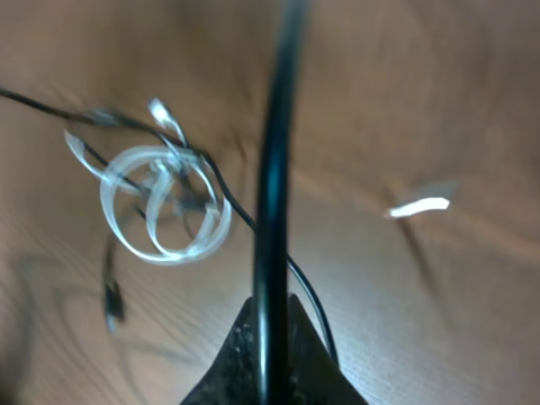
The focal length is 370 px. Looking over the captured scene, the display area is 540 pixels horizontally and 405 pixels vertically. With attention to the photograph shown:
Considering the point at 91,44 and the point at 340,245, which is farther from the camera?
the point at 91,44

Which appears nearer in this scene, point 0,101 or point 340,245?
point 340,245

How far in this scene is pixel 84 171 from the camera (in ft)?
1.422

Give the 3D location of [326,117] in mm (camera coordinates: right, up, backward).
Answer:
(49, 73, -316)

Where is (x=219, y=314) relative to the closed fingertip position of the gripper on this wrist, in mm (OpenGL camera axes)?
(-44, -67, -236)

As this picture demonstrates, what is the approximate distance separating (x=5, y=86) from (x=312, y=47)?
48.2cm

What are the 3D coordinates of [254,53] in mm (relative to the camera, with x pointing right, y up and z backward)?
(-15, 147, -357)

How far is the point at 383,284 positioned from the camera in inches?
10.94

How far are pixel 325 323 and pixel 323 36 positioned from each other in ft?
0.817

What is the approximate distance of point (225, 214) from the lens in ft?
1.127

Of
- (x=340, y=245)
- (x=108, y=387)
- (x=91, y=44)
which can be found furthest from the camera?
(x=91, y=44)

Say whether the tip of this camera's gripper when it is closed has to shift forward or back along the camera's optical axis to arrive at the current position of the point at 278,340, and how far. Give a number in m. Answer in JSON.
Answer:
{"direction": "back", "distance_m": 0.022}

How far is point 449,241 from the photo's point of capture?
0.865ft

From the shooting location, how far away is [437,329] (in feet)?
0.849

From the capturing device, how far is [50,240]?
0.441m

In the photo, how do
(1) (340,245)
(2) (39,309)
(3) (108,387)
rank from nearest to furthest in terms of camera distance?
(1) (340,245)
(3) (108,387)
(2) (39,309)

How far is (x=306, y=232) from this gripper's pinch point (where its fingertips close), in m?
0.217

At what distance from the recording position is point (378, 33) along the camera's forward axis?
1.013ft

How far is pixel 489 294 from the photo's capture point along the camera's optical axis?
249 millimetres

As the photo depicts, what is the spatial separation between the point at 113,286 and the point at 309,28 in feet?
1.077

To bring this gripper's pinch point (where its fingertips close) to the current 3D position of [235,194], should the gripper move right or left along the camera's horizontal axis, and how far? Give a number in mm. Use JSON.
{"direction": "left", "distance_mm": 30}

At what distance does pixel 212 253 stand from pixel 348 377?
0.514 ft

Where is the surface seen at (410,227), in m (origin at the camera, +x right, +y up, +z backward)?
(0.105, -0.019, -0.276)

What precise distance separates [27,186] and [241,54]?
0.338 m

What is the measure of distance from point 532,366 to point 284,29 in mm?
331

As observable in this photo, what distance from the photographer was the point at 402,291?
272 millimetres

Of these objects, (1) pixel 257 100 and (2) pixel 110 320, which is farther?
(2) pixel 110 320
